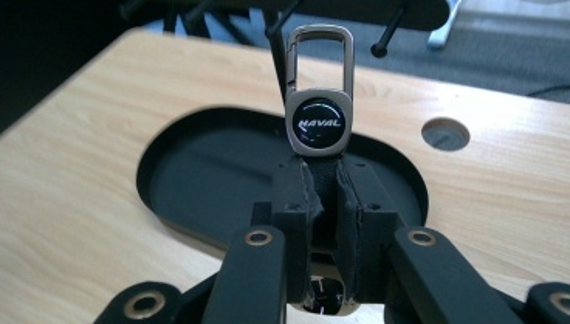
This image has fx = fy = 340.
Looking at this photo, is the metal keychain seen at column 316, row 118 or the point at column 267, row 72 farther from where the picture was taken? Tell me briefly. the point at column 267, row 72
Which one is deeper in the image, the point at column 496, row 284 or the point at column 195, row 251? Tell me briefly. The point at column 195, row 251, I'd say.
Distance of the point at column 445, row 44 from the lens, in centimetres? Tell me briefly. About 153.0 cm from the camera.
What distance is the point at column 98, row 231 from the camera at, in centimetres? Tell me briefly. I'd estimate 35.4 cm.
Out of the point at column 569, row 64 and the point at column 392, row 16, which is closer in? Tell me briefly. The point at column 392, row 16 is closer to the camera.
